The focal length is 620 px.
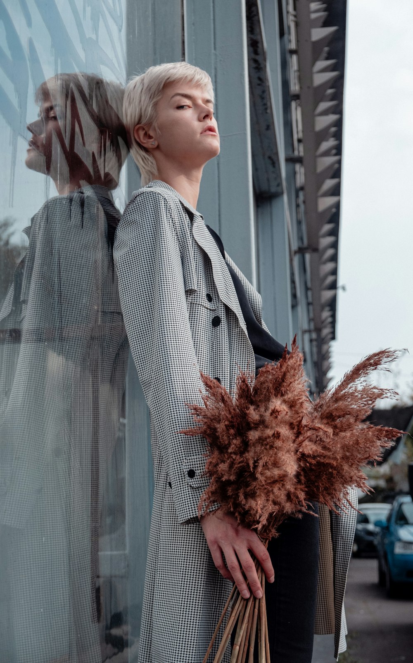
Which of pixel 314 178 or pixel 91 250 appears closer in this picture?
pixel 91 250

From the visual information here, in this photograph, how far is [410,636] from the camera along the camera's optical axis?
24.7 feet

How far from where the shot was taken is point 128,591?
68.5 inches

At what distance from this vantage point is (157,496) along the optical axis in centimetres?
147

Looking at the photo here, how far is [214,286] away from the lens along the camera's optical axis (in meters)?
1.61

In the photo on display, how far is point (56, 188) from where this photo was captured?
1.36 meters

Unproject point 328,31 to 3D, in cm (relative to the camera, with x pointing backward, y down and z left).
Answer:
(-776, -377, -153)

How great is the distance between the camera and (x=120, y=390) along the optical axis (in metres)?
1.75

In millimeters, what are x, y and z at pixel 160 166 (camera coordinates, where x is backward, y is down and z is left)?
(-2002, -535, 148)

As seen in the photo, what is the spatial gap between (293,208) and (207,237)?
821cm

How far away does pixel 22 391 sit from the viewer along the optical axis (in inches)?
44.3

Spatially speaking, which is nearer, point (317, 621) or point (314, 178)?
point (317, 621)

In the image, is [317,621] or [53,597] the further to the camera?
[317,621]

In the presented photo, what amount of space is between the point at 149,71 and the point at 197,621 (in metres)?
1.63

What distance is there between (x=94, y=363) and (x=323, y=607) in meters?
0.89

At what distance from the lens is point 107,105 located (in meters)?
1.91

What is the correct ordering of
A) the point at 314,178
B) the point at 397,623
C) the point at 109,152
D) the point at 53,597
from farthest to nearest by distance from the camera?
the point at 314,178, the point at 397,623, the point at 109,152, the point at 53,597

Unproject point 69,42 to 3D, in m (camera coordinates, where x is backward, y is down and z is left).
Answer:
(-1.48, -0.70, 0.33)

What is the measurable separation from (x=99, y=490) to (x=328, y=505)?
582 mm

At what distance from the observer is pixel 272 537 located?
1.31 m

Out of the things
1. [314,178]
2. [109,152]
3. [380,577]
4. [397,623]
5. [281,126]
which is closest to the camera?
[109,152]

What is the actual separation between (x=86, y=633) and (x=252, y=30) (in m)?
3.86

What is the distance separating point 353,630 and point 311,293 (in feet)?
32.8
